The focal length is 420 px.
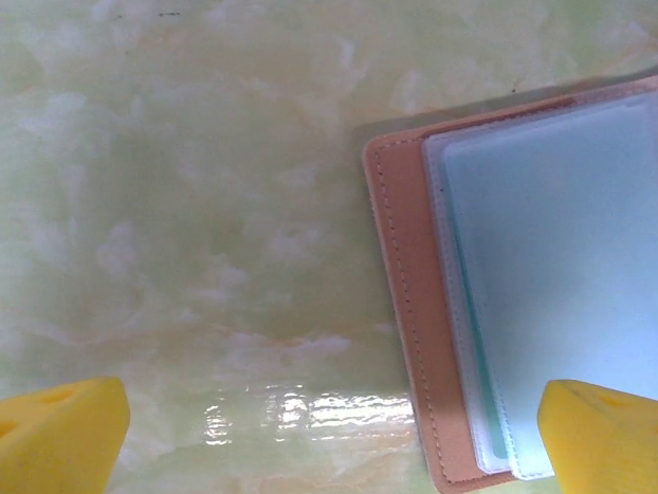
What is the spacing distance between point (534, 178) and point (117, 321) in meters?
0.124

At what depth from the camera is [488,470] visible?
122 mm

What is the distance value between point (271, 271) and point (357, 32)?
7.1 cm

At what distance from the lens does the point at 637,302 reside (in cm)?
11.8

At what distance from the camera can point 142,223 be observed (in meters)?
0.117

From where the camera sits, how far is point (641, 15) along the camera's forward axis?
115mm

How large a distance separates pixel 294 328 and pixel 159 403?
0.046 m

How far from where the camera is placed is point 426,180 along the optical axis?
0.116m

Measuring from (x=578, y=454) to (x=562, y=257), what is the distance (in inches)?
2.16

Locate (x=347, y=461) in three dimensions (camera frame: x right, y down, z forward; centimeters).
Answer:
(0.6, 6.5, 12.5)

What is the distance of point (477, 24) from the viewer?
0.114 meters

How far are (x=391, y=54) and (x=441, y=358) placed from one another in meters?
0.087

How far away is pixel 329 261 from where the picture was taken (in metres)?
0.119

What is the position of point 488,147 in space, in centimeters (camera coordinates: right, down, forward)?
(4.3, -2.7, 11.3)

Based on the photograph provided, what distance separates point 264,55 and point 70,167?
0.063m

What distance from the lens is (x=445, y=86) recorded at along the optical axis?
0.116 meters

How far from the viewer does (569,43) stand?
116mm

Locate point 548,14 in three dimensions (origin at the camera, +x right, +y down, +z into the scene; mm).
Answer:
(61, -65, 115)
